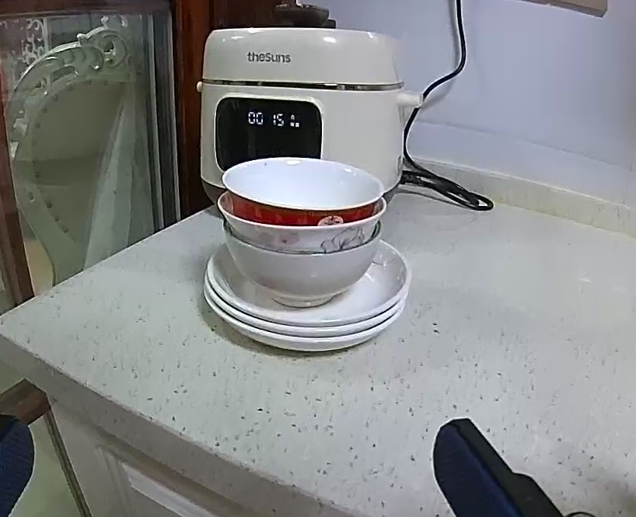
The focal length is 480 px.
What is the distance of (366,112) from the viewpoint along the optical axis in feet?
1.449

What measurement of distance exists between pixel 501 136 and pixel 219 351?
516mm

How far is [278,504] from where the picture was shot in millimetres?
220

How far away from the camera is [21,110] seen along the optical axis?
0.435 meters

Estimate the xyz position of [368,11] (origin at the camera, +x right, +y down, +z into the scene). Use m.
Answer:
(0.088, -0.363, 0.636)

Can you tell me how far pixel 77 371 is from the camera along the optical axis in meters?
0.270

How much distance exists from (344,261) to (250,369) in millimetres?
90

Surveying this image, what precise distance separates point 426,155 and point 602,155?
0.877 ft

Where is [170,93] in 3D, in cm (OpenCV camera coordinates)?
(-20.4, -24.0, 63.2)

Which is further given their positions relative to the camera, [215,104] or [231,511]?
[215,104]

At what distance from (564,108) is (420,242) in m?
0.325

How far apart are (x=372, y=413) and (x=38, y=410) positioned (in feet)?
1.641

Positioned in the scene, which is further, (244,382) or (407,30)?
(407,30)

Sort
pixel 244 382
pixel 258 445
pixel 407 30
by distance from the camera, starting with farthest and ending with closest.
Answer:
pixel 407 30
pixel 244 382
pixel 258 445

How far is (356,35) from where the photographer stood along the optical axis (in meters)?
0.425

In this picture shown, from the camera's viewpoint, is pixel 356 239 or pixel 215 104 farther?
pixel 215 104

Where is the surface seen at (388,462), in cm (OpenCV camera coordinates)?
(4.0, 10.6, 23.3)

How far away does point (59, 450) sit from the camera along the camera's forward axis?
1.927ft

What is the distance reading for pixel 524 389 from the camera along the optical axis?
0.957 ft

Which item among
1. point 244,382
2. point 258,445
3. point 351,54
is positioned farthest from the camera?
point 351,54

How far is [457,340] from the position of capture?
1.111ft

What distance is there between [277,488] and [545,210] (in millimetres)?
565

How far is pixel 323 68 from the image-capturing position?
41.5 centimetres
